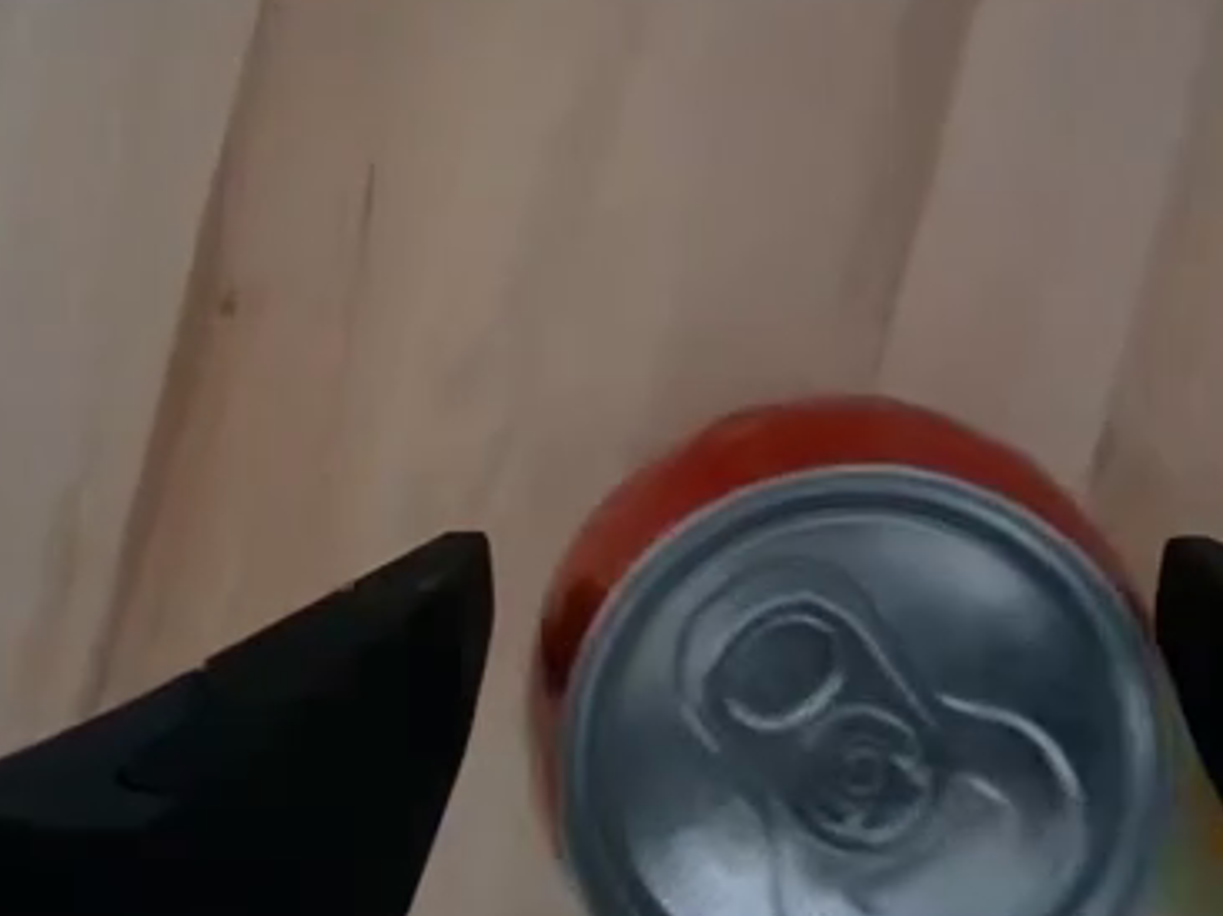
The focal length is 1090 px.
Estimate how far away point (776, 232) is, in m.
0.22
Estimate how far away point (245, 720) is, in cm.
6.6
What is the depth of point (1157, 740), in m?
0.10
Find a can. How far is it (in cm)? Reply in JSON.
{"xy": [857, 753], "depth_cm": 9.8}
